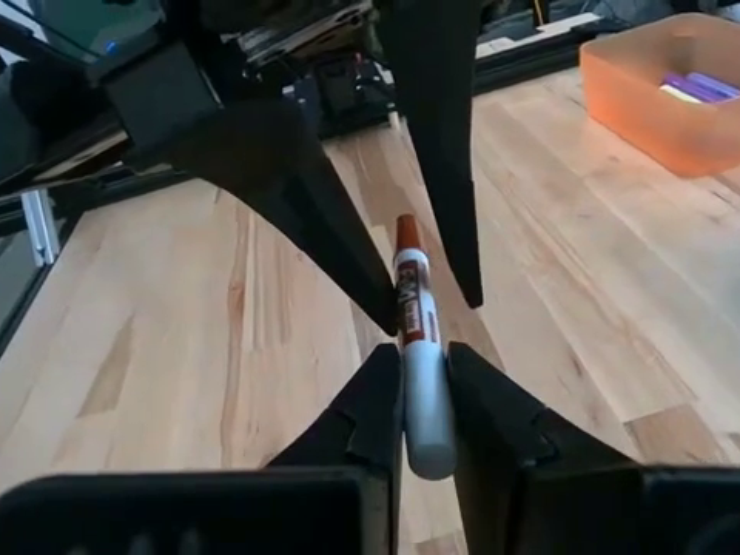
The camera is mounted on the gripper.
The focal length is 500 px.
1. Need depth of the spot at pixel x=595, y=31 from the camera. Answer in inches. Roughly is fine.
26 inches
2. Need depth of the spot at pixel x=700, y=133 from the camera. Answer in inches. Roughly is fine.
15 inches
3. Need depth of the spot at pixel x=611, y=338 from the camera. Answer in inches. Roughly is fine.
12 inches
